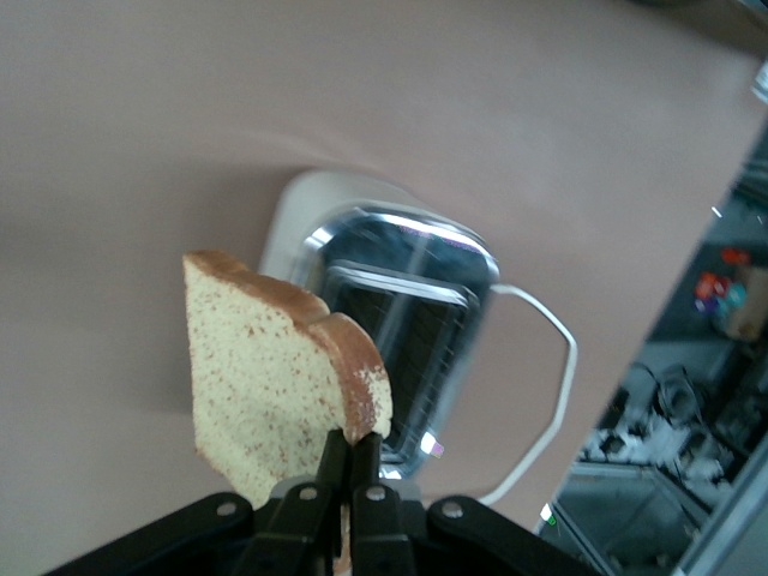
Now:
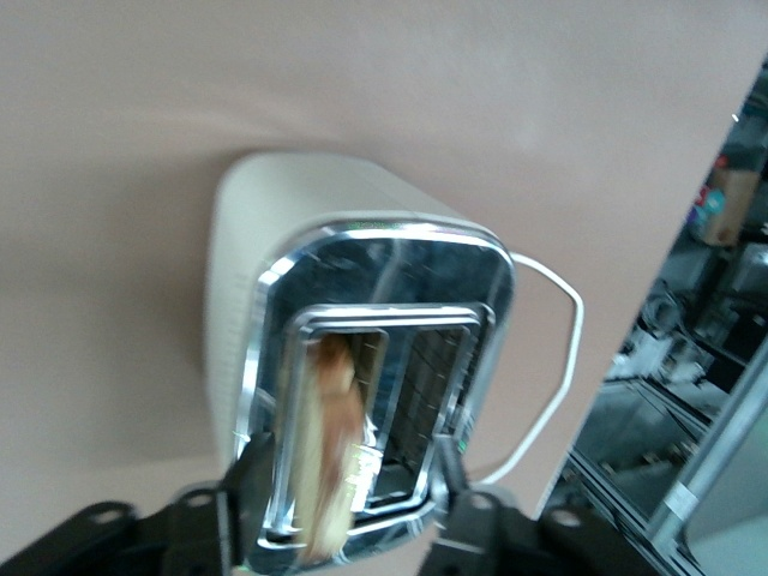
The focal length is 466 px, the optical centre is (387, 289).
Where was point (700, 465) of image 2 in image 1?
[701, 553]
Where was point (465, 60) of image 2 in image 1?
[486, 124]
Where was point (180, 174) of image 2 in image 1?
[258, 178]
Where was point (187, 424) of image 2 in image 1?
hidden
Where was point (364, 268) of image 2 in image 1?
[383, 241]
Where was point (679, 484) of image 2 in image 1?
[680, 570]
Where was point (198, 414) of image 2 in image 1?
hidden
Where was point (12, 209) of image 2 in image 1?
[138, 184]
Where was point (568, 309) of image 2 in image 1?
[561, 346]
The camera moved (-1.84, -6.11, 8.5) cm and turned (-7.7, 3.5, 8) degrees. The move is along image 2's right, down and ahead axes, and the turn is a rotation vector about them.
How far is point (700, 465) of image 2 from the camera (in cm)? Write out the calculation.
Match in image 1: (701, 553)
Lens distortion: small
Corrected for the turn = (701, 553) rotated by (7.7, -3.5, -8) degrees = (671, 429)
Shift in y = 429 - 465 = -36 px
Pixels from centre = 429 - 289 = 140 px
Depth = (focal length * move down - pixels from centre * move ahead) / shift = (466 * (-6.11) - 140 * 8.5) / (-36) = (-2847.26 - 1190) / (-36) = -4037.26 / (-36) = 112.1 cm
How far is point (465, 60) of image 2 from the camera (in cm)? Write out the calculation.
Match in image 1: (486, 124)
Lens distortion: small
Corrected for the turn = (486, 124) rotated by (7.7, -3.5, -8) degrees = (432, 41)
Shift in x = 432 - 465 = -33 px
Pixels from centre = 432 - 387 = 45 px
Depth = (focal length * move right - pixels from centre * move ahead) / shift = (466 * (-1.84) - 45 * 8.5) / (-33) = (-857.44 - 382.5) / (-33) = -1239.94 / (-33) = 37.6 cm
